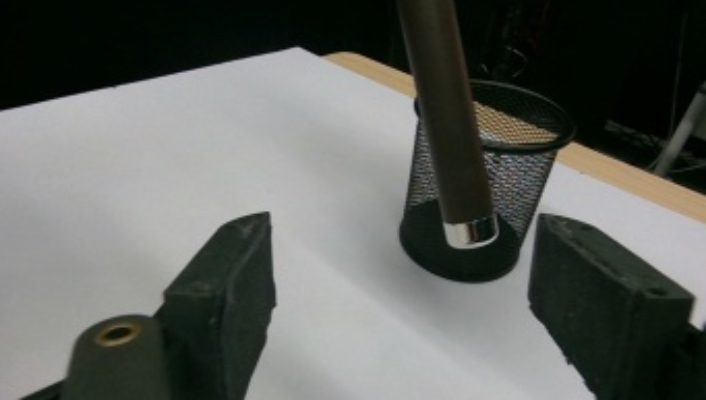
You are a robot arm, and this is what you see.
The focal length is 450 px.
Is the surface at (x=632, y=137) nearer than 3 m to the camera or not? yes
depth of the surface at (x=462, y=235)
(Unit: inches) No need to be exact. 6
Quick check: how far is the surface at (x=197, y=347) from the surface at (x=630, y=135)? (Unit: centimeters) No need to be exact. 210
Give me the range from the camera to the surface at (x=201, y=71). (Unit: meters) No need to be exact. 0.53
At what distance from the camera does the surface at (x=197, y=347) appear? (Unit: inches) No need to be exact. 3
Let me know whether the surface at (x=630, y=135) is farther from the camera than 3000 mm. no
